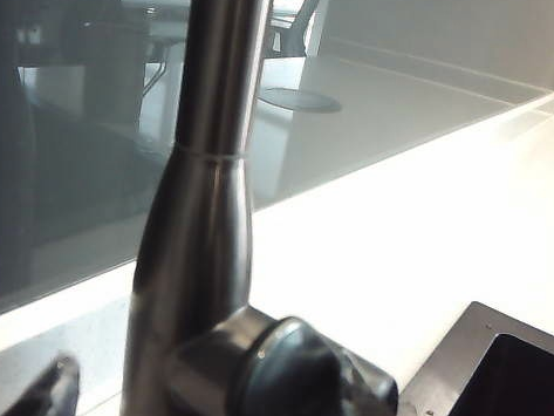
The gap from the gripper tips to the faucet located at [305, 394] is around 1.9 cm.
